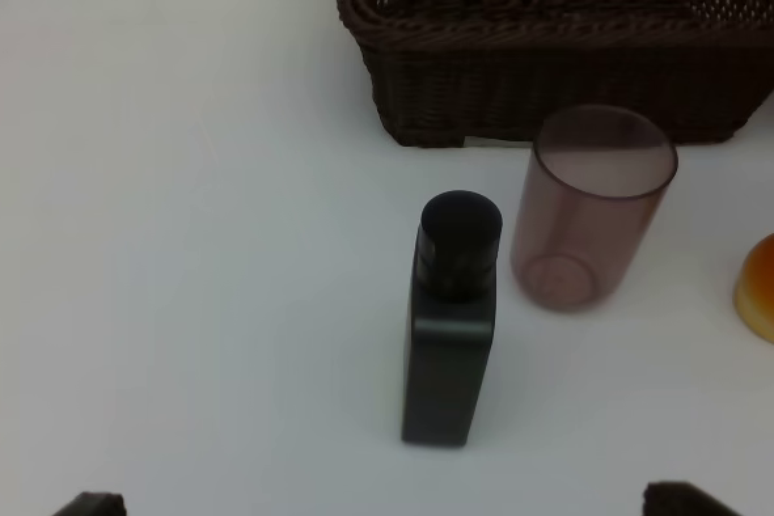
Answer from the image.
If only the left half of the picture were blacked out, would the mauve cup seen at 604,166 be mostly blacked out too?
[1] yes
[2] no
[2]
Which side of the mauve cup seen at 604,166 do I put my fingers on to slide it closer to the gripper, right or left, in the camera view?
[1] right
[2] left
[1]
